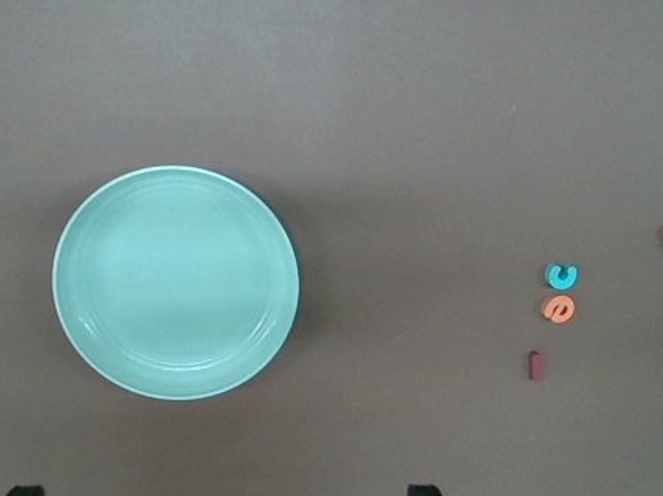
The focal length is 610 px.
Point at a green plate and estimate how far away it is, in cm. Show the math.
Position in the image: (175, 277)
Edge pixels: (52, 282), (298, 282)
Apparent size = 298 - 52 = 246 px
Actual size ~ 19.7 cm
Distance from the camera = focal length * actual size / apparent size = 610 * 19.7 / 246 = 48.8 cm
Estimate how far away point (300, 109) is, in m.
0.49
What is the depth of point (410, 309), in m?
0.54
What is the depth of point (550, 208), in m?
0.52
